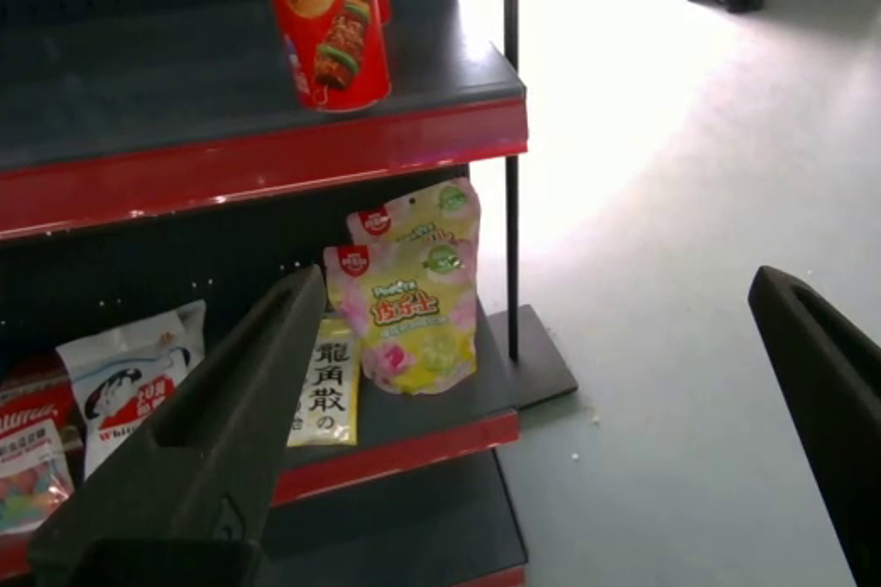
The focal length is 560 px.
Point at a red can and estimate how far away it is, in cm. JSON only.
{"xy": [333, 36], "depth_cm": 34.2}
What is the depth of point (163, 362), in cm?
69.8
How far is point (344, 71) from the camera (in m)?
0.36
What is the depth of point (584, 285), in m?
1.61
